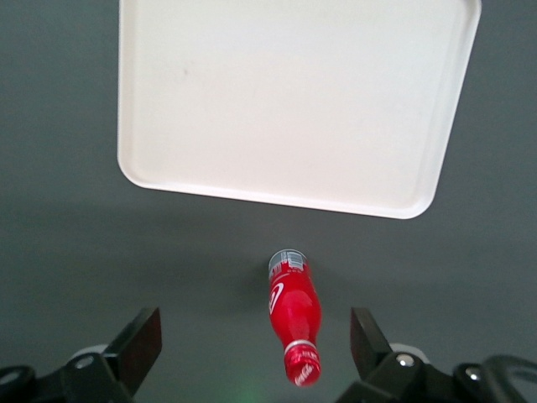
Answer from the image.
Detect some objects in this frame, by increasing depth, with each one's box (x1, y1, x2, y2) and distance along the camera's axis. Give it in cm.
- red bottle: [269, 249, 321, 386], 30.7 cm
- white tray: [118, 0, 481, 218], 37.4 cm

